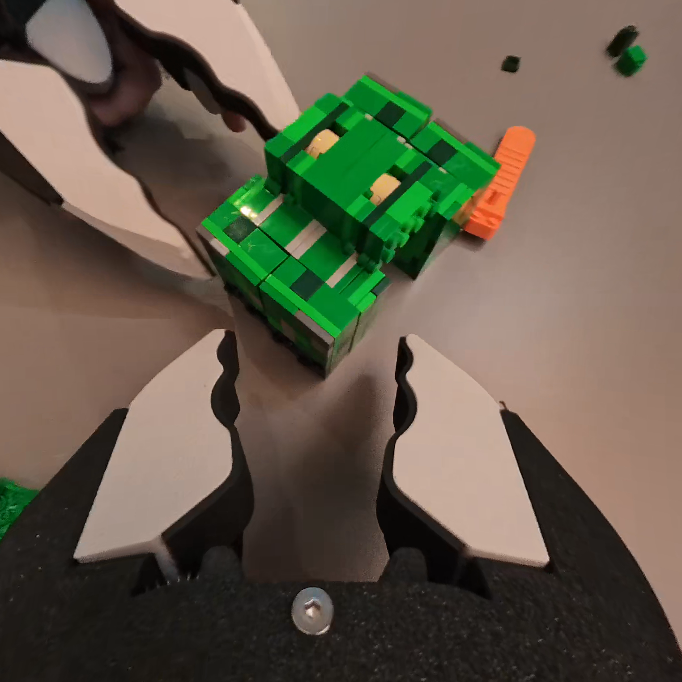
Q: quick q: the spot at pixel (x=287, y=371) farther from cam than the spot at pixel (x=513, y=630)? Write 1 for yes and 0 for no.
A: 1
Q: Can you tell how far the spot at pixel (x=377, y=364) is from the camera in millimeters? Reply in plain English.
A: As far as I can tell, the spot at pixel (x=377, y=364) is 168mm from the camera.
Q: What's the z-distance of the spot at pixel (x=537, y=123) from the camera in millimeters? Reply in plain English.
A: Looking through the camera, the spot at pixel (x=537, y=123) is about 215mm away.
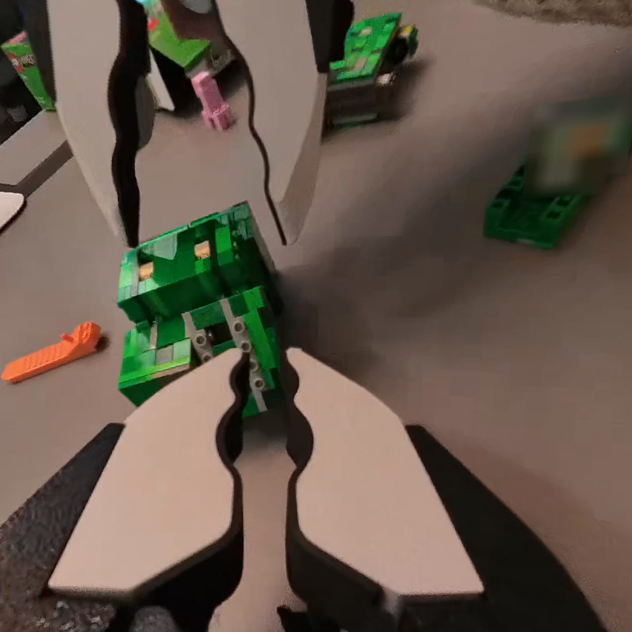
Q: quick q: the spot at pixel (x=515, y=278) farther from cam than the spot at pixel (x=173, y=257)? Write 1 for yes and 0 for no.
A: 1
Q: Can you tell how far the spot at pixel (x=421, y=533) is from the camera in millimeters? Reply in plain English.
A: As far as I can tell, the spot at pixel (x=421, y=533) is 70mm from the camera.
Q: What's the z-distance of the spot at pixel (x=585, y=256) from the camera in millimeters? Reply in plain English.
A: Looking through the camera, the spot at pixel (x=585, y=256) is about 215mm away.
